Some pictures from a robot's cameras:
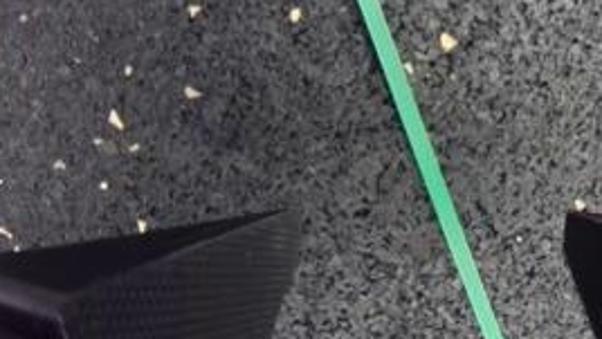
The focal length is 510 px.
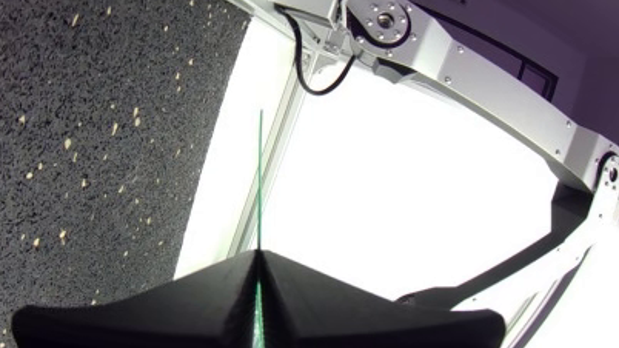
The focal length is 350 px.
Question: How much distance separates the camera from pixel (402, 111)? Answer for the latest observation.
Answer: roughly 0.687 m

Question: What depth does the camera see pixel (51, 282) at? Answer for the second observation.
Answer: roughly 0.161 m

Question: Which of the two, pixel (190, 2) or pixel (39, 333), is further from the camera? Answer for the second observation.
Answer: pixel (190, 2)

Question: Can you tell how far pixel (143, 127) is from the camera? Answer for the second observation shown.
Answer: roughly 0.212 m

